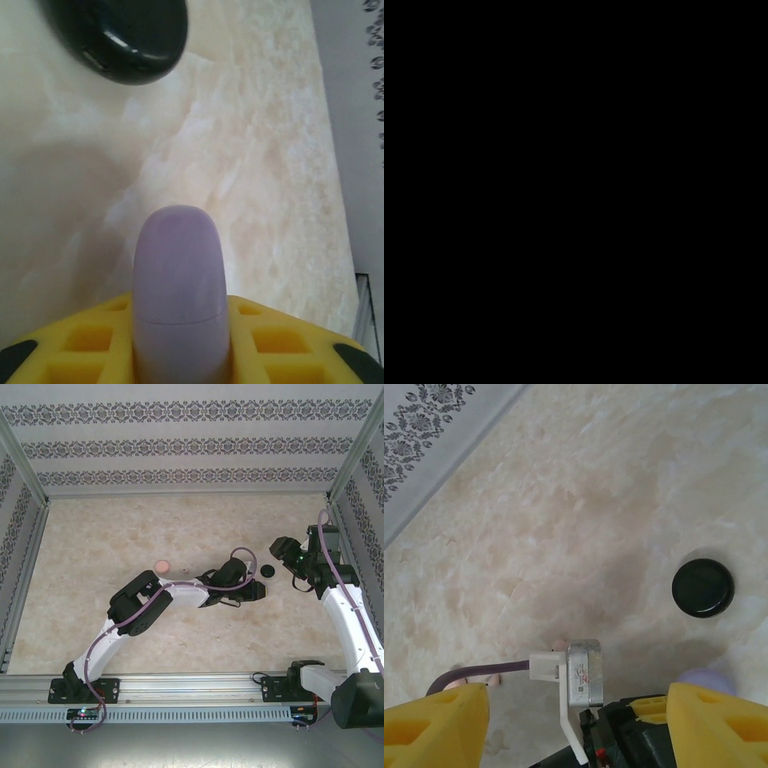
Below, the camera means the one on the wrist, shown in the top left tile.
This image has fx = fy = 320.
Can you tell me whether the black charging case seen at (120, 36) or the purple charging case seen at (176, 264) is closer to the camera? purple charging case
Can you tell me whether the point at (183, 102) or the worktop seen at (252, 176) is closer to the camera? point at (183, 102)
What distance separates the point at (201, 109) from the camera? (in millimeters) 144
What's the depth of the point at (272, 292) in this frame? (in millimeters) 193
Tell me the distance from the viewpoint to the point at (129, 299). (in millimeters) 81
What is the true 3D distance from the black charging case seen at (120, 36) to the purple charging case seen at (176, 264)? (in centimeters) 6.2
